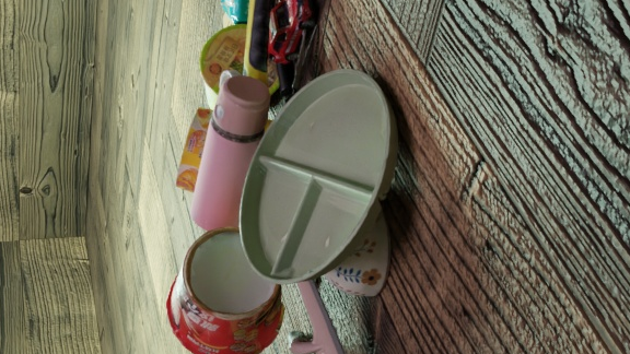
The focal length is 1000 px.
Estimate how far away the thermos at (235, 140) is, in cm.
117.9
